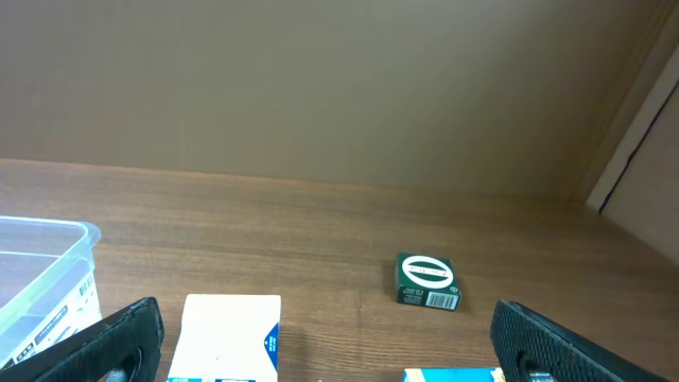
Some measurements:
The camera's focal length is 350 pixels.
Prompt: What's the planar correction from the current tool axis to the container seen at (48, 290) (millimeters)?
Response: left by 185 mm, down by 78 mm

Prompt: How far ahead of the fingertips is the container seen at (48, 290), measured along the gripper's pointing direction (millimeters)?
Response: 98 mm

